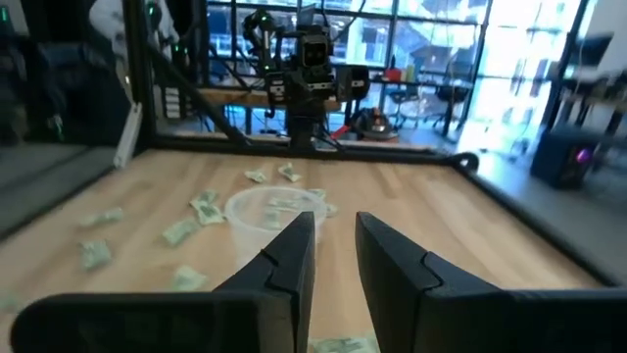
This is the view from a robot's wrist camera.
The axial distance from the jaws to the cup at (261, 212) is 23.9 cm.
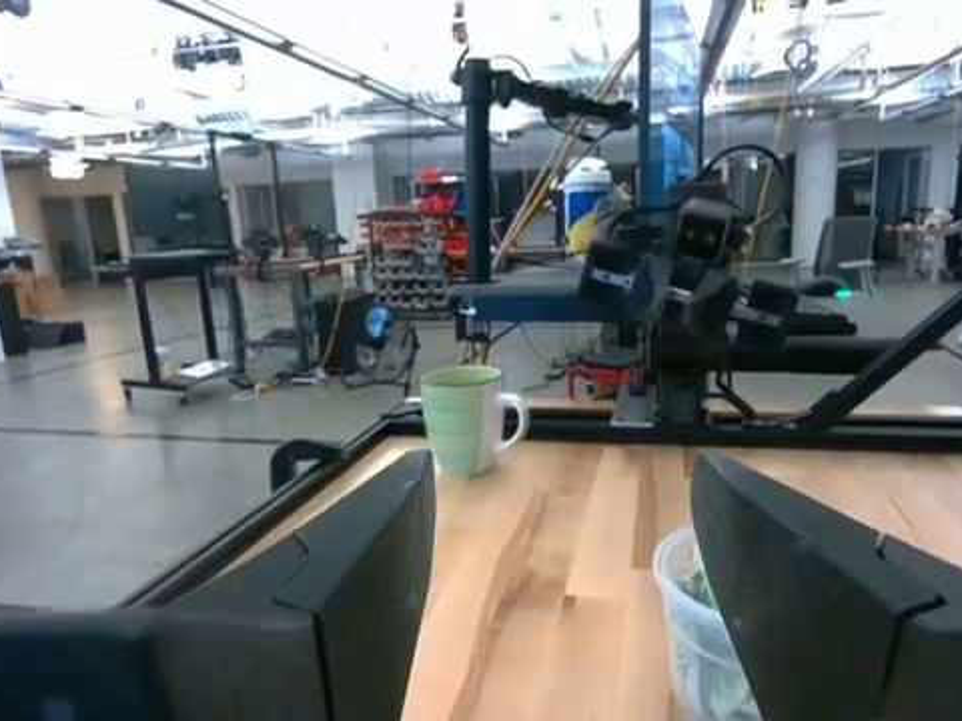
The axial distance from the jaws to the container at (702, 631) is 14.9 cm.
